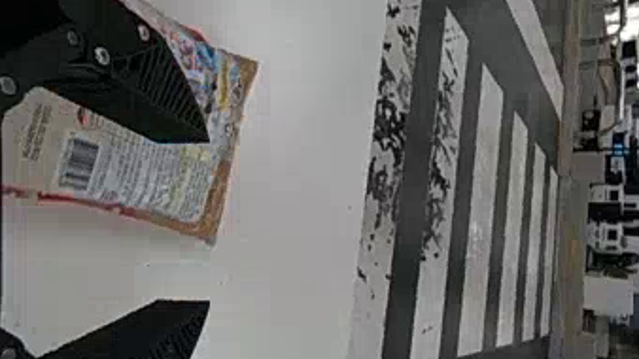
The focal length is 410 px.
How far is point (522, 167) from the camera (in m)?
4.25
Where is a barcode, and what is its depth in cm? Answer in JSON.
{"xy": [78, 169], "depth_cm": 25.6}
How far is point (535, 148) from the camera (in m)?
4.70
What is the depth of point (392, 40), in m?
2.09
